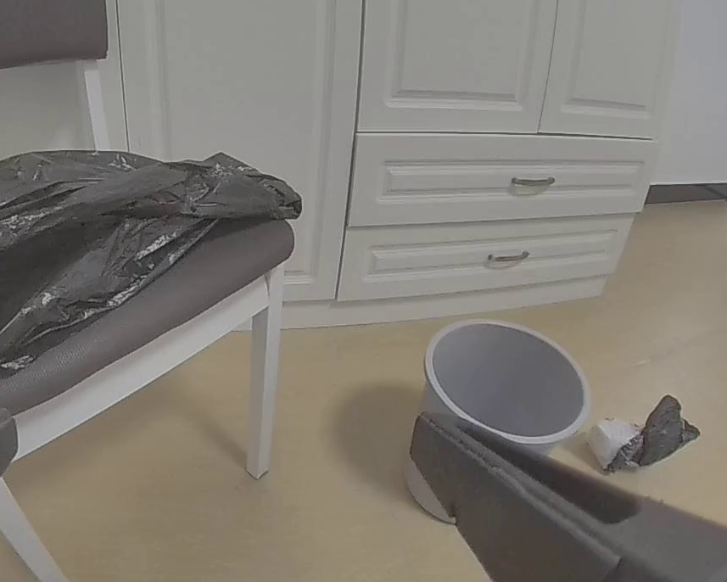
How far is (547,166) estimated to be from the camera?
92.5 centimetres

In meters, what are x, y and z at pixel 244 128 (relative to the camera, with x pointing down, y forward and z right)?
(-0.271, 0.687, -0.190)

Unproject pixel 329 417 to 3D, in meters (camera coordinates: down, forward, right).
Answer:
(0.230, 0.812, -0.054)

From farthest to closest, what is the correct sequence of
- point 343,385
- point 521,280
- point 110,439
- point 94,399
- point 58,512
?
point 521,280, point 343,385, point 110,439, point 58,512, point 94,399

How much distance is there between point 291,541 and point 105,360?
1.525ft

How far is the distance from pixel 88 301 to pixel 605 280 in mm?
1306

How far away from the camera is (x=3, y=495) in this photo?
25.2cm

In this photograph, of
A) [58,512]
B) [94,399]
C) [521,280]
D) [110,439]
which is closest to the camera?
[94,399]

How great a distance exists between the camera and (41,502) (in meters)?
0.53

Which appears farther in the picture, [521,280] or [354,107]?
[521,280]

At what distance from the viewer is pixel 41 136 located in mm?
569

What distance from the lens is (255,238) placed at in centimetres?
41.0

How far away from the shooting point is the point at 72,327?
0.823 feet

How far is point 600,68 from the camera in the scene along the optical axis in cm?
85.1

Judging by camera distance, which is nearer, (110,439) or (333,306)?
(110,439)

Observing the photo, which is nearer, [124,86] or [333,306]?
[124,86]

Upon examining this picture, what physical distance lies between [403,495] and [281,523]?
0.643 ft

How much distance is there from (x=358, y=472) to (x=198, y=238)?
525 mm

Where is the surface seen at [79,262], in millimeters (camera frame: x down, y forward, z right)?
(-13, 244, -180)

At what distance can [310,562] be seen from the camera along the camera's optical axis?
590 mm

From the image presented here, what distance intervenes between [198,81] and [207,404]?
57.4 cm

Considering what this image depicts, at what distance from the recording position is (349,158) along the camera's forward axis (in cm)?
78.1

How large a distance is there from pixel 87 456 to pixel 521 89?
1021mm
